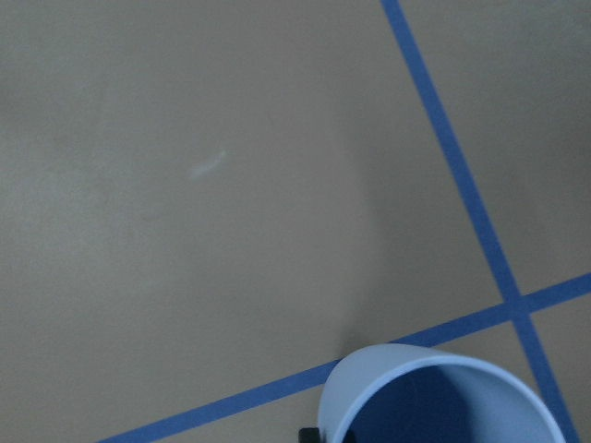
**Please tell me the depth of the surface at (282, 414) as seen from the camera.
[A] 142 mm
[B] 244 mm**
B

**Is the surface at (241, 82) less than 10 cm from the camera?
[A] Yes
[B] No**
B

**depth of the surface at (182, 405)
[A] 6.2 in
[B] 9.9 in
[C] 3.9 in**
B

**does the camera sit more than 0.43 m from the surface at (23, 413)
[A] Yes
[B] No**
B

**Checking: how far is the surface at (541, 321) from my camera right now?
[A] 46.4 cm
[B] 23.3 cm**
B

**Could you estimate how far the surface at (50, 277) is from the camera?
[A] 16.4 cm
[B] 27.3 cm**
B

